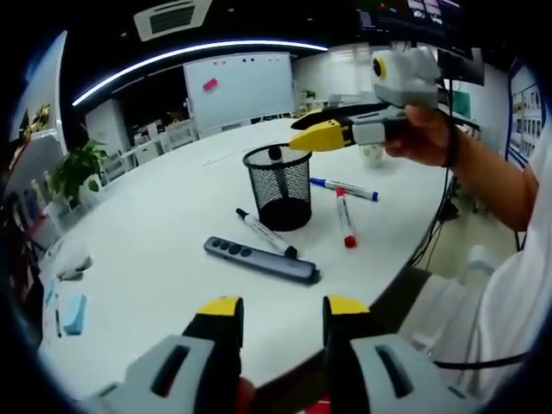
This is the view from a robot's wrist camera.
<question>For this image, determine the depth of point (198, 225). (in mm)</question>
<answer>approximately 285 mm</answer>
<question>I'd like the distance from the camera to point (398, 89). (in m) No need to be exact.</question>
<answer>approximately 0.12 m</answer>
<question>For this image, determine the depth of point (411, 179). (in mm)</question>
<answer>approximately 326 mm</answer>
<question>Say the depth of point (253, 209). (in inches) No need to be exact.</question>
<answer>approximately 12 in</answer>
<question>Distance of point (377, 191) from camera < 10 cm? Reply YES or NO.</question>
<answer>NO</answer>
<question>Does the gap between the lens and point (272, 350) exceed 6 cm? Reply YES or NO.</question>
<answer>YES</answer>
